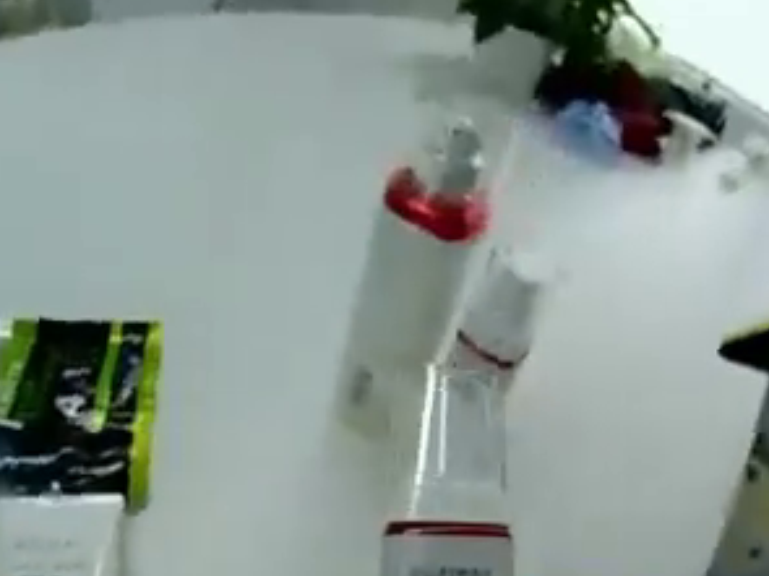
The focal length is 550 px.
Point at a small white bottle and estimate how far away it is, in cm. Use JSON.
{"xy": [434, 217], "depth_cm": 20.2}
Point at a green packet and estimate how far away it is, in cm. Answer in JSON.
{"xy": [27, 407], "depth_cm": 22.3}
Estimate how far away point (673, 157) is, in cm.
100.3
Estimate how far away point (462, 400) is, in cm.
12.5
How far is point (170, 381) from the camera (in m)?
0.267
